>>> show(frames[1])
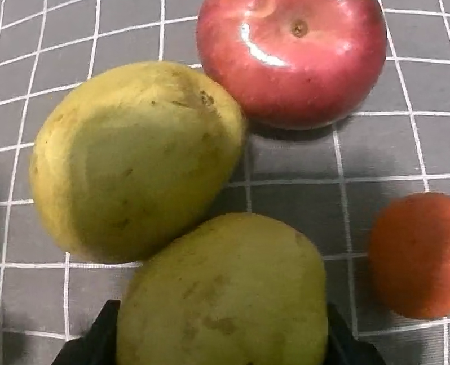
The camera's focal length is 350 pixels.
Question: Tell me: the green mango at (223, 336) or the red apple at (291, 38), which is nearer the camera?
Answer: Looks like the green mango.

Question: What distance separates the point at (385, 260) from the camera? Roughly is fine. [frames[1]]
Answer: Roughly 10 cm.

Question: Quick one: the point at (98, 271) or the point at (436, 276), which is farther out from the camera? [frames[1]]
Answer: The more distant is the point at (98, 271).

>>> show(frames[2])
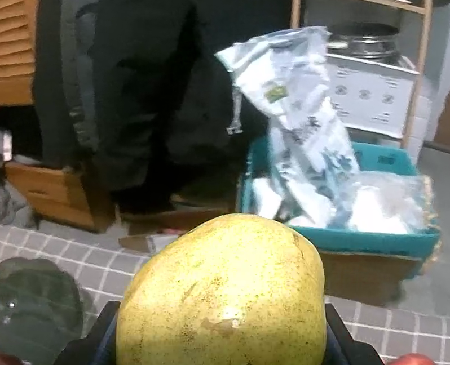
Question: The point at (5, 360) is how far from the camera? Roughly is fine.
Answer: The point at (5, 360) sits about 28 cm away.

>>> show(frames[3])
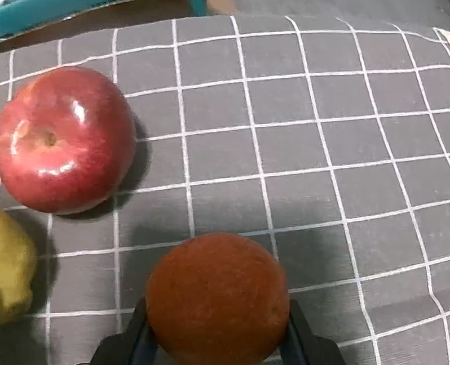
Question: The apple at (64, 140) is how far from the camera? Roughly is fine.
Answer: 14 cm from the camera.

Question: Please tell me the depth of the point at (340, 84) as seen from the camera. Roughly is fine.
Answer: 21 cm or so.

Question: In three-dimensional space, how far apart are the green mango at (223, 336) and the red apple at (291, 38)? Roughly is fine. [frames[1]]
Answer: It's about 9 cm.

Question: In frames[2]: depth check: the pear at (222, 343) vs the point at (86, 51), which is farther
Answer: The point at (86, 51), I'd say.

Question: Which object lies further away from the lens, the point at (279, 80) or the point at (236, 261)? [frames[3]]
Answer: The point at (279, 80) is the farther one.

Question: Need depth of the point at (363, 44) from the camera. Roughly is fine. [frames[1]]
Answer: The camera is 11 cm from the point at (363, 44).

